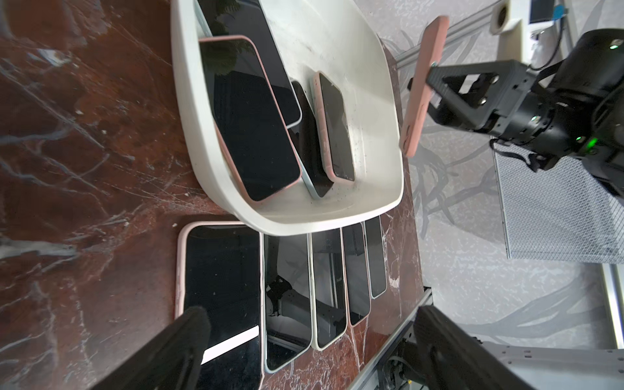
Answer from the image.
the pink-cased phone near 434,37 depth along approach from the gripper tips (millimeters): 225
gripper tip distance to the white storage box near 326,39 (millimeters): 384
the pink-cased phone near 434,37 left-right offset from the fingertips (millimeters): right by 136
